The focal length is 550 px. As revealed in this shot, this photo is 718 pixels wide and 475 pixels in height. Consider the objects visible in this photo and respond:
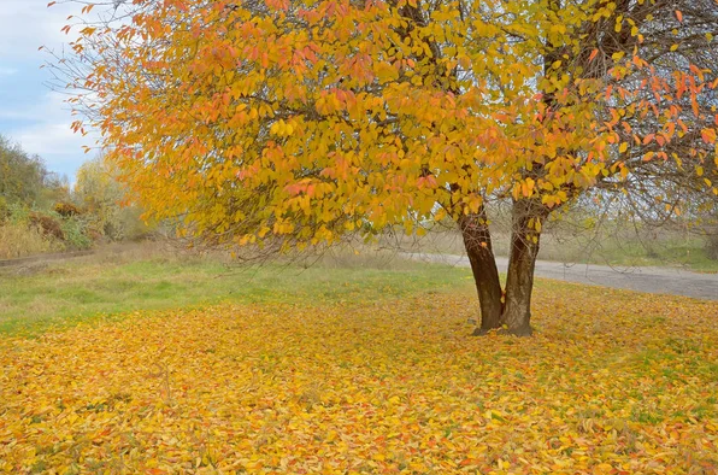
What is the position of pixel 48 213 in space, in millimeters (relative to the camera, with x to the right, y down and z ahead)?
(-18372, -1393, 32627)

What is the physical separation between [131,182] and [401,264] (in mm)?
19332

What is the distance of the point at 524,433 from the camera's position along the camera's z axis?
535 cm

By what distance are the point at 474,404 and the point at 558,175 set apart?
2710mm

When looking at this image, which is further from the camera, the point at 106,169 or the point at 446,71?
the point at 106,169

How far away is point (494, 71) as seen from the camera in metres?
6.46

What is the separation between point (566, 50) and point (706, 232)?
3325mm

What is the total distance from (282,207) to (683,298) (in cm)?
1456

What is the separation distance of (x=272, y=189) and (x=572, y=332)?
21.0 ft

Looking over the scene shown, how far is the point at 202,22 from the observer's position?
7.35 m

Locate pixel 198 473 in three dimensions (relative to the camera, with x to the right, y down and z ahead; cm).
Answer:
(-132, 193, 451)

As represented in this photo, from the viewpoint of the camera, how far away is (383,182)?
18.7ft

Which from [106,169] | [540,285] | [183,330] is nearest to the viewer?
[183,330]

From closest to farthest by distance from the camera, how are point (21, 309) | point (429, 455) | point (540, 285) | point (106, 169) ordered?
1. point (429, 455)
2. point (21, 309)
3. point (540, 285)
4. point (106, 169)

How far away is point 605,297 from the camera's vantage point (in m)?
16.6

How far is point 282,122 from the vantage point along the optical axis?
18.5 ft

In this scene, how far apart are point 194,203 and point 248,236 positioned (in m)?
1.57

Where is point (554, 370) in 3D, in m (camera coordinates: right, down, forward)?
(2.69, 1.83, 7.55)

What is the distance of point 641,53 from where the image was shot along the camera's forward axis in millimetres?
7721

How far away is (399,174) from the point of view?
563 centimetres

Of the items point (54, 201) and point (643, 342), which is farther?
point (54, 201)

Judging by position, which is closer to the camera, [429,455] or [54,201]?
[429,455]

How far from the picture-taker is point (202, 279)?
65.6ft
